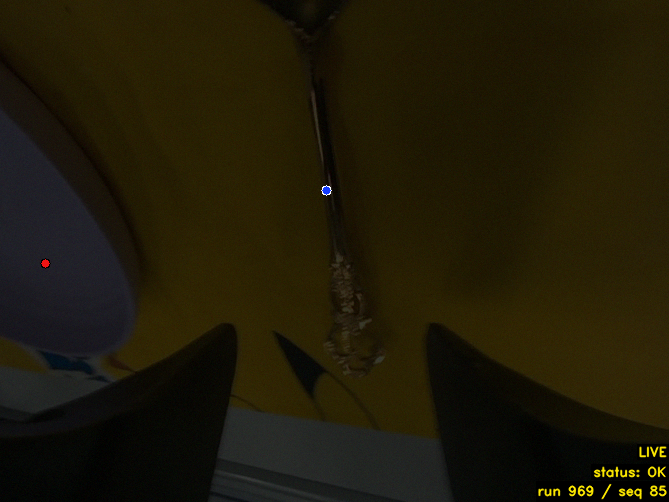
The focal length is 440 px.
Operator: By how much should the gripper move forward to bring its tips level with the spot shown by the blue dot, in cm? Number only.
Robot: 2.8
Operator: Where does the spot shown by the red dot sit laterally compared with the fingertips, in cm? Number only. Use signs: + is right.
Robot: -15.3
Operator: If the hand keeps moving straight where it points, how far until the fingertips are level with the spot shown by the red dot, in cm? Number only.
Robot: 7.1
